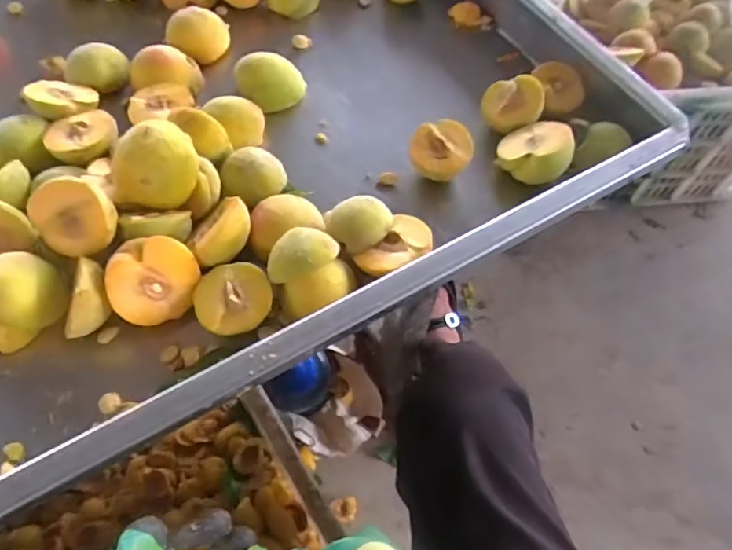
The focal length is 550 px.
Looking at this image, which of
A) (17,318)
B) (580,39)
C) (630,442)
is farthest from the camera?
(630,442)

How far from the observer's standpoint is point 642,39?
0.841 metres

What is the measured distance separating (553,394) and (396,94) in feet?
1.769

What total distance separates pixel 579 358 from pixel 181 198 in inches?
26.86

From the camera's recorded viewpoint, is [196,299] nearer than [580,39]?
Yes

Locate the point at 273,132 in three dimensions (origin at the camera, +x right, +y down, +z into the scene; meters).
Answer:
(-0.090, -0.138, 0.535)

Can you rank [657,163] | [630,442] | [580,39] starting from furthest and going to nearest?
[630,442], [580,39], [657,163]

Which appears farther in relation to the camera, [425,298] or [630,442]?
[630,442]

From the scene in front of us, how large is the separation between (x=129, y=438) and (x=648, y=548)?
726mm

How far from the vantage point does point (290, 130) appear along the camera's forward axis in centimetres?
53.5

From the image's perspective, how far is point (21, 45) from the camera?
1.972 ft

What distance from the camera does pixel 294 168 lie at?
0.517 m

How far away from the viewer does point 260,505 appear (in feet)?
1.802

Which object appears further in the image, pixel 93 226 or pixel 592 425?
pixel 592 425

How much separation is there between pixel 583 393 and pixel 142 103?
73.2cm

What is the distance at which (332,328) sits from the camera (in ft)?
1.235

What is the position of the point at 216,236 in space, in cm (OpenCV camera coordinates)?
(-11.4, -2.9, 42.1)

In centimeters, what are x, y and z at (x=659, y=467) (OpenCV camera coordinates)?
(41.3, 27.2, 77.7)

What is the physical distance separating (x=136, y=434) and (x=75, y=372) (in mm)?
119

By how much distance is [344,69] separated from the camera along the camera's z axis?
56.9 cm

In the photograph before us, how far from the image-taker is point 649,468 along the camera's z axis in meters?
0.778

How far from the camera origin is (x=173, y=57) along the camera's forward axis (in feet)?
1.749

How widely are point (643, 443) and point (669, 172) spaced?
478mm
